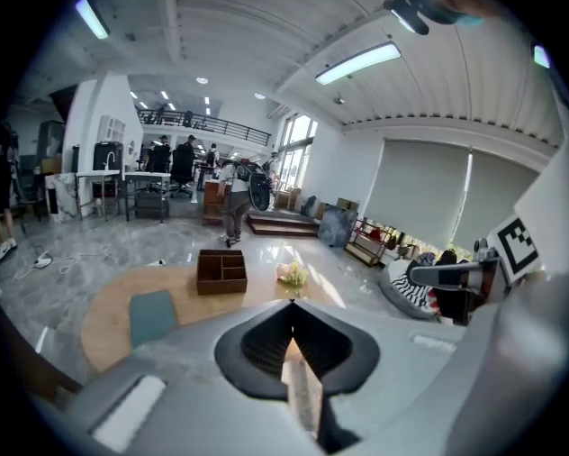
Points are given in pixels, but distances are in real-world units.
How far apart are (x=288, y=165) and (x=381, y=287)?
5.467m

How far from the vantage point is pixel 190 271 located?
530mm

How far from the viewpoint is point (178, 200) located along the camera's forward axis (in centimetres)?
221.8

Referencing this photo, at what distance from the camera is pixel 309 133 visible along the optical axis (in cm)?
449.6

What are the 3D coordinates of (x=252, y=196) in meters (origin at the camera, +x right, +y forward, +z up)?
(-0.358, 1.477, 0.349)

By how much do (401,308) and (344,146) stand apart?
3485 millimetres

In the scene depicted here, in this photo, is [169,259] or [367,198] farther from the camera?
[367,198]

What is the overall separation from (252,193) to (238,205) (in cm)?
29.7

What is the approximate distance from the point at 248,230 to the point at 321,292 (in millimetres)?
1979

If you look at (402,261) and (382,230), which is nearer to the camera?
(402,261)

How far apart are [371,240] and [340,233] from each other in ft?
1.908

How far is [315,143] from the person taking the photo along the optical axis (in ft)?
12.353

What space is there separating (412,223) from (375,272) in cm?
108.9

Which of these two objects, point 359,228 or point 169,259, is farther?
point 359,228

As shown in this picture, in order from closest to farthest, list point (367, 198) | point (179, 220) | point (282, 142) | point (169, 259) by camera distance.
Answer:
point (169, 259) < point (179, 220) < point (367, 198) < point (282, 142)

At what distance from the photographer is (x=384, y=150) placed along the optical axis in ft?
7.075

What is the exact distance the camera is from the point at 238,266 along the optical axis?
57.5 centimetres

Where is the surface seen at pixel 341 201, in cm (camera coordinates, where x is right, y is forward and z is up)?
(129.5, 289.6, 60.8)

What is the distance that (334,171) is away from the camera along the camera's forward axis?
3.184 metres

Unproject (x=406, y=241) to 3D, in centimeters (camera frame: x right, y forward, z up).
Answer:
(216.9, 190.0, -22.6)

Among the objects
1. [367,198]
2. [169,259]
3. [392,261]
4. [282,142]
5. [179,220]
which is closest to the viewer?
[169,259]

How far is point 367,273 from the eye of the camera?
5.917ft

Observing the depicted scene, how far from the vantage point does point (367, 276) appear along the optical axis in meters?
1.735
